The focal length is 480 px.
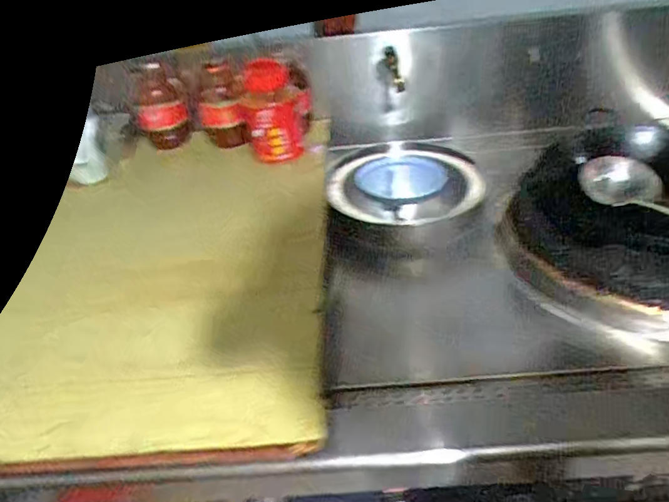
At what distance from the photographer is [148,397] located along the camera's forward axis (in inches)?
19.14

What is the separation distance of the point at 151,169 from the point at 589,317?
78.4 cm

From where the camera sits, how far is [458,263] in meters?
0.796

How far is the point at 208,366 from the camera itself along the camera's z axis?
50.3 cm

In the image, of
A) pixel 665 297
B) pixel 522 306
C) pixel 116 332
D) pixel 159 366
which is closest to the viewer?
pixel 159 366

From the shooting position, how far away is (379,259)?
0.840 metres

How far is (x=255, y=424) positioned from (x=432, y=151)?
722 mm

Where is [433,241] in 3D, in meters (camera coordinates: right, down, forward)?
(0.163, -0.016, 0.796)

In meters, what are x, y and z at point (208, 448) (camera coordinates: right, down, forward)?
(-0.115, 0.179, 0.440)

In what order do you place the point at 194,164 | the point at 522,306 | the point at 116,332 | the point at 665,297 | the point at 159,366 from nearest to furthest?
1. the point at 159,366
2. the point at 116,332
3. the point at 665,297
4. the point at 522,306
5. the point at 194,164

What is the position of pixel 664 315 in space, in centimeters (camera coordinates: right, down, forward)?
(43.2, 8.5, 63.3)

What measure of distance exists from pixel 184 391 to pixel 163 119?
58.4cm

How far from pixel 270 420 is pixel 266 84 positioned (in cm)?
56.8

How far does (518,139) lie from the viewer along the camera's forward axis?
1.113 meters

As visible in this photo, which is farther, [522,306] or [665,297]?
[522,306]

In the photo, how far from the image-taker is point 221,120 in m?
0.899

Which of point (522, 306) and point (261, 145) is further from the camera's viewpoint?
point (261, 145)

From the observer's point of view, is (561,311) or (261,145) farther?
(261,145)

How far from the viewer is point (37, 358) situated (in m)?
0.556

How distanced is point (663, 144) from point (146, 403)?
0.874 m

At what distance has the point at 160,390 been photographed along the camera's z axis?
491 millimetres

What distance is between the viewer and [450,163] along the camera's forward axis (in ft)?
3.342

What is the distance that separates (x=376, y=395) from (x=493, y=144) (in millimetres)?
733
